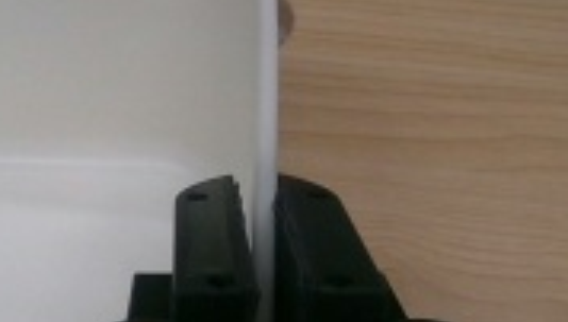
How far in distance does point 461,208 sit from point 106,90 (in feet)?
0.361

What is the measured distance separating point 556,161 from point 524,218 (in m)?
0.025

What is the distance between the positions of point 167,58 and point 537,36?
14.1 centimetres

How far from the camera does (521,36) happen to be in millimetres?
263

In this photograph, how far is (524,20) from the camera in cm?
26.8

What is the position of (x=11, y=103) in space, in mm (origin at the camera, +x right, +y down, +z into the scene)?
(-83, -18, 204)

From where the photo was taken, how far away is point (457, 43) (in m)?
0.260

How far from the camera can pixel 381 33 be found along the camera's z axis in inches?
10.35

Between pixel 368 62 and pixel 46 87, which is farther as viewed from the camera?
pixel 368 62

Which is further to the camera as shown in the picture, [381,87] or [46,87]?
[381,87]

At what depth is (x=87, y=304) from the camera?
0.185 meters

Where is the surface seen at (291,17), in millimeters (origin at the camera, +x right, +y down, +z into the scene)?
(2, -54, 269)

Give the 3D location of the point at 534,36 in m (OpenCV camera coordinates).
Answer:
(0.086, -0.043, 0.263)

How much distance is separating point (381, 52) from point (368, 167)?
0.053 metres

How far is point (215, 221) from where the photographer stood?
0.092 meters

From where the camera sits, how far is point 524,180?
221mm

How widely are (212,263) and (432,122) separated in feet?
0.543

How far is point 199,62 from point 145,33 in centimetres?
1.7

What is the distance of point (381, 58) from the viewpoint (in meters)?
0.254

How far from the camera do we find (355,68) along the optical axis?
251 millimetres

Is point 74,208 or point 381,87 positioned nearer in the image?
point 74,208
